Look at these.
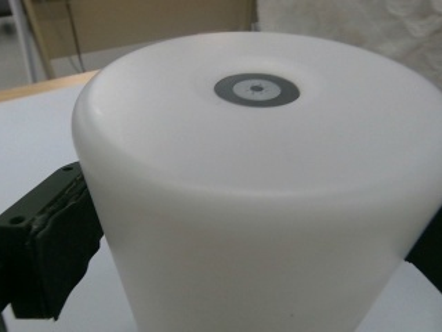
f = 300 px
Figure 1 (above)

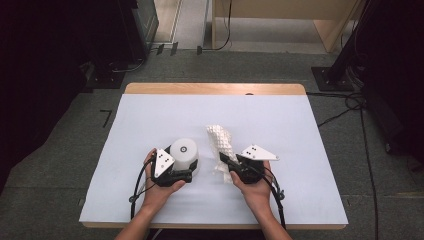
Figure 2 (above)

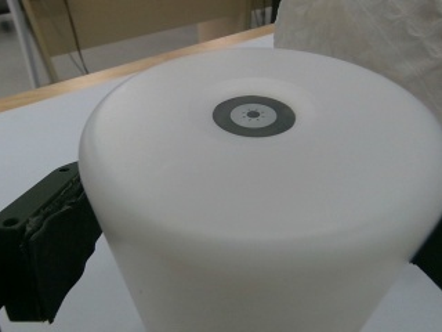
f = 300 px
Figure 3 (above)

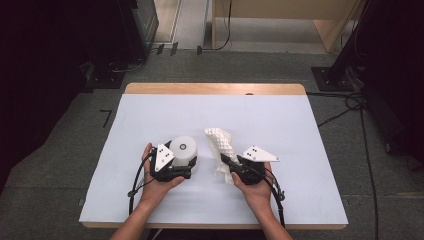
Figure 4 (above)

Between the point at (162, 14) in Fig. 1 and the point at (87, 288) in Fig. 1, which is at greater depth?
point at (162, 14) in Fig. 1
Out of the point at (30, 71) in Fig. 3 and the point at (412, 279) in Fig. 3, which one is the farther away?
point at (30, 71) in Fig. 3
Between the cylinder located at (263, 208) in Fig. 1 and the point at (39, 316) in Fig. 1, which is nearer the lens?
cylinder located at (263, 208) in Fig. 1
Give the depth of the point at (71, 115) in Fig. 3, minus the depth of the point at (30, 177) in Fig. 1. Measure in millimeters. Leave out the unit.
84
